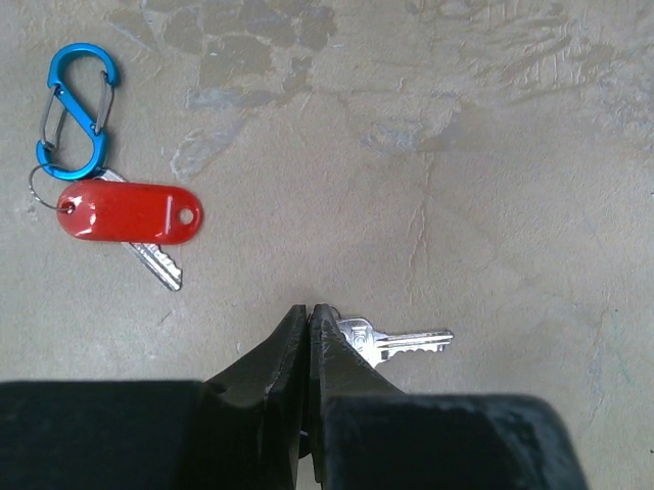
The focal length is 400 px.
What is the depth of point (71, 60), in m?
0.15
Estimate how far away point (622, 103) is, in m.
0.18
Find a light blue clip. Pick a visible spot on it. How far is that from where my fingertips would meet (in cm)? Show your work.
Where the fingertips would meet: at (310, 315), depth ~ 14.8 cm
Light blue clip: at (78, 50), depth ~ 14.4 cm
Ahead = object depth - fingertip depth = 14.4 - 14.8 = -0.4 cm
Right of the fingertips ~ -8.5 cm
Down from the fingertips ~ -9.7 cm
Straight-line distance = sqrt(ahead**2 + right**2 + down**2) = sqrt((-0.4)**2 + (-8.5)**2 + (-9.7)**2) = 12.9 cm
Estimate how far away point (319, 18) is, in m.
0.16
